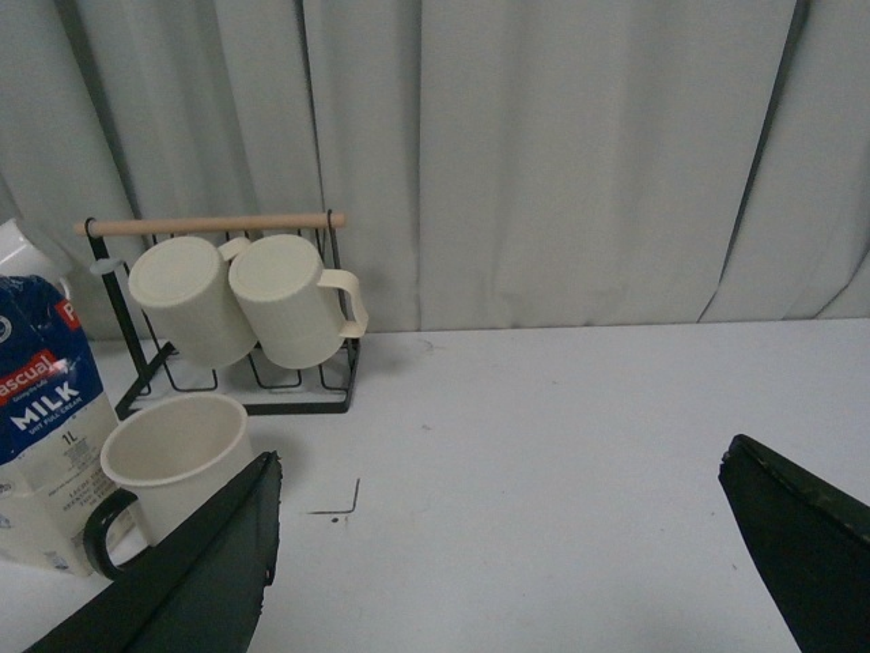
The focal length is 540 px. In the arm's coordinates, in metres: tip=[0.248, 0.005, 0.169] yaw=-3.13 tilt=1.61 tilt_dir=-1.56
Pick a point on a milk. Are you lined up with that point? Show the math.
Milk: pixel (48, 436)
Going straight down, the gripper lands: below the picture
Error right in the picture ≈ -0.246 m
Error up in the picture ≈ 0.179 m
Picture right, in the arm's axes = (cos(yaw), sin(yaw)) = (cos(-3.13), sin(-3.13)) = (-1.000, -0.012)
Picture up, in the arm's axes = (-sin(yaw), cos(yaw)) = (0.012, -1.000)
Move = error right × picture right + error up × picture up = -0.246 × (-1.000, -0.012) + 0.179 × (0.012, -1.000) = (0.248, -0.176) m
Target = tip + move = (0.248, 0.005) + (0.248, -0.176) = (0.496, -0.171) m
Length of the move = √(0.248² + (-0.176)²) = 0.304 m
Lined up (within 0.02 m)? 0.304 ≥ 0.02, so no
